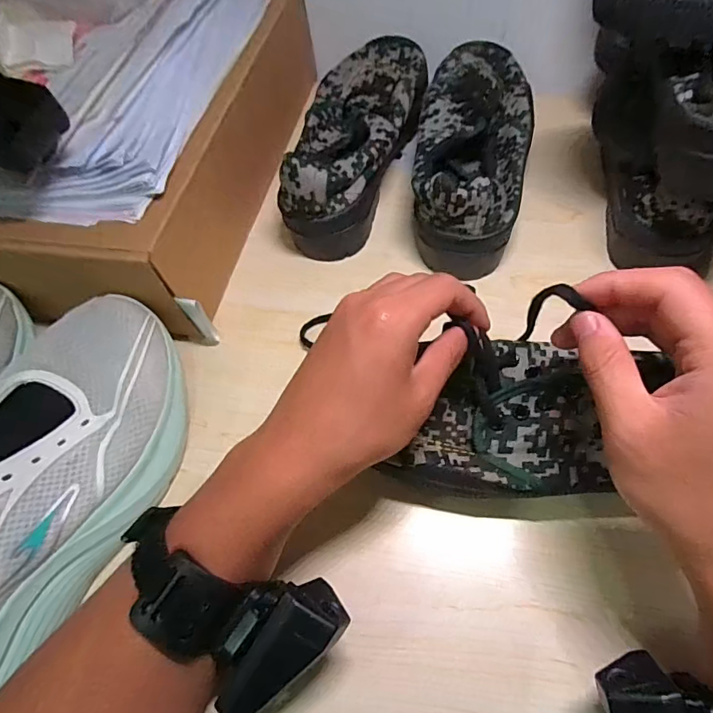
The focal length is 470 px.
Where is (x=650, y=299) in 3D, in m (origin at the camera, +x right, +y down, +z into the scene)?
(0.118, -0.022, 0.183)

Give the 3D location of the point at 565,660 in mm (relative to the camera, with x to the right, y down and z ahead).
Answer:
(114, 167, 232)

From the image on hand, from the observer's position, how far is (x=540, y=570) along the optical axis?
259mm

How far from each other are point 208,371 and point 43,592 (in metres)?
0.17

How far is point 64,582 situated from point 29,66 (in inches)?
13.92

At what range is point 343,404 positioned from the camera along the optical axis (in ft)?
0.71

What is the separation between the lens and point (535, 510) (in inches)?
11.19

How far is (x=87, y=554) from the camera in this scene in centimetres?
28.0

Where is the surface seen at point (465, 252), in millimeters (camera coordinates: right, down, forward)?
(84, -77, 363)

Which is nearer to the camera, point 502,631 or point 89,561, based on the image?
point 502,631

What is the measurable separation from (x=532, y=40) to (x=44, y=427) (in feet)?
1.75

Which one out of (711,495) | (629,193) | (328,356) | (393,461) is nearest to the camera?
(711,495)

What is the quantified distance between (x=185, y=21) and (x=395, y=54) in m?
0.19

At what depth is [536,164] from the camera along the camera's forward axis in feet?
1.50

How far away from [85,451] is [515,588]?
0.27 metres

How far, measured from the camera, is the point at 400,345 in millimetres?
221

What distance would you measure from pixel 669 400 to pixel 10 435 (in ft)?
1.09

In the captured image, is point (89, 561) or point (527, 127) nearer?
point (89, 561)

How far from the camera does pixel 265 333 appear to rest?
394 millimetres

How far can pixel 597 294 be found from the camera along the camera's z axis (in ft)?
0.65

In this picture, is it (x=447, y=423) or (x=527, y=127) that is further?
(x=527, y=127)

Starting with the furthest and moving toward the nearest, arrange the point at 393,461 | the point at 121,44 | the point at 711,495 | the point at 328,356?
the point at 121,44 → the point at 393,461 → the point at 328,356 → the point at 711,495

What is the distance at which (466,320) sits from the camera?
257 millimetres
